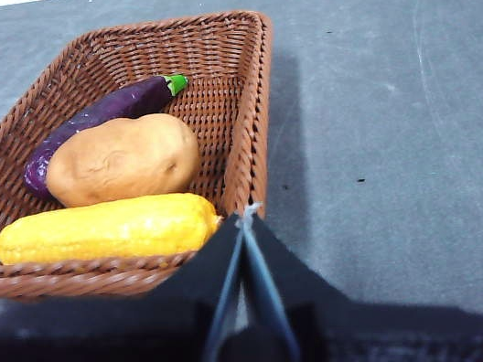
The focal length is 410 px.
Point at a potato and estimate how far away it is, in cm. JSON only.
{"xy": [124, 158], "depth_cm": 24.0}
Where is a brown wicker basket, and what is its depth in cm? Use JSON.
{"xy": [220, 50], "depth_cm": 40.0}
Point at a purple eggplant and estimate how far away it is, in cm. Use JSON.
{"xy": [144, 97], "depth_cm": 33.9}
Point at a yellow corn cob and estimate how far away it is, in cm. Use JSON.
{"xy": [161, 224], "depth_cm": 21.5}
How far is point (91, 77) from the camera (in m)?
0.392
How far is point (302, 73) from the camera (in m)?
0.412
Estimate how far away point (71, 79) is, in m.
0.367
